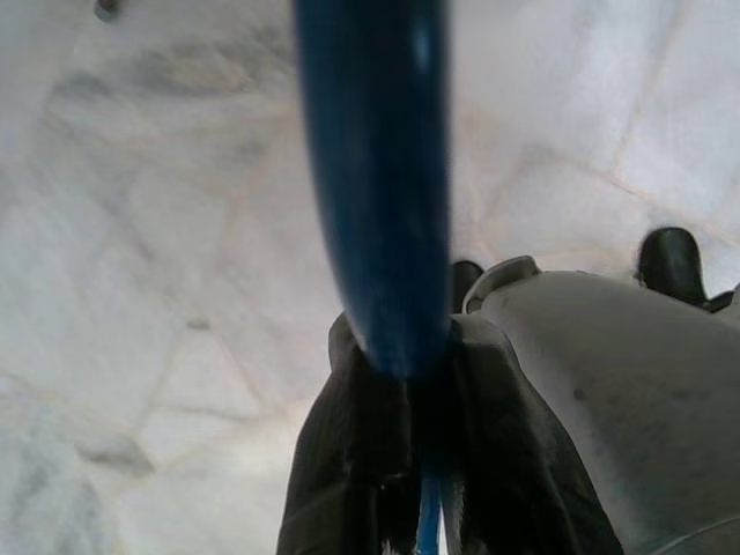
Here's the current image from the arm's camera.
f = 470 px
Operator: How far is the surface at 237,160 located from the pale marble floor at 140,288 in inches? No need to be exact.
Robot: Approx. 9 in.
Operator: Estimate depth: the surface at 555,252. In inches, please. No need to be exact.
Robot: Approx. 24 in.
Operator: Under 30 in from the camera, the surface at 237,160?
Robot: Yes.
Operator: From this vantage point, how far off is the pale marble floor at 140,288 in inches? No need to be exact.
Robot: Approx. 27 in.
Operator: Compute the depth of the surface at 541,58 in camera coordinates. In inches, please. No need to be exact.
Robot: Approx. 23 in.
